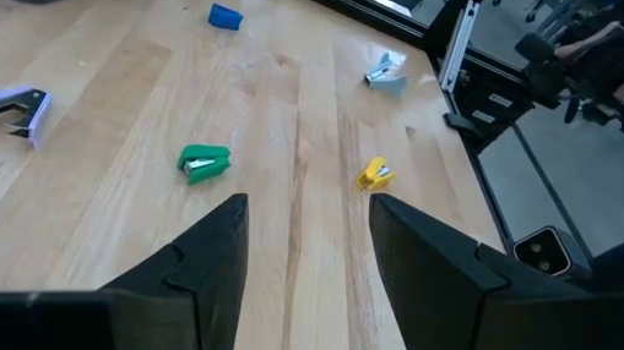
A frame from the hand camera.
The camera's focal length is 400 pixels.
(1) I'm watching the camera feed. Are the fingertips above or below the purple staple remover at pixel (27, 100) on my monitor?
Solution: below
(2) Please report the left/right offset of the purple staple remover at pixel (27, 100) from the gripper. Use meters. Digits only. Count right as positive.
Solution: -0.181
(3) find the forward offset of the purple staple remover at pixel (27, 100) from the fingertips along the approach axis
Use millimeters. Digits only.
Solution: 170
